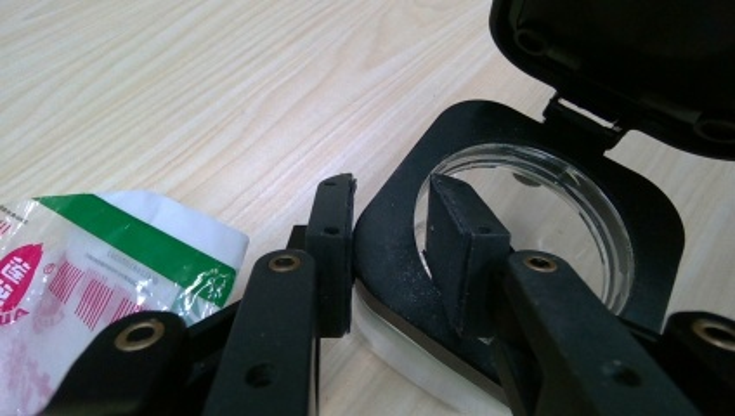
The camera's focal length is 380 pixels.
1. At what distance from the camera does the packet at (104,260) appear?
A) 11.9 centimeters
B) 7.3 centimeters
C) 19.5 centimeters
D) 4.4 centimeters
A
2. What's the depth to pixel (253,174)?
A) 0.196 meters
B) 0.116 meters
A
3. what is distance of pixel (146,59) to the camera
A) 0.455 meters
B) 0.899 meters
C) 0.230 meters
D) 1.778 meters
C
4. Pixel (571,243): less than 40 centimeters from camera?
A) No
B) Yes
B
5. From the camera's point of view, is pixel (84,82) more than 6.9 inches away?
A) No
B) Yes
B
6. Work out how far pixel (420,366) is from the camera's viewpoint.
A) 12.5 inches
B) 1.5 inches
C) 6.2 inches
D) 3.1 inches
C
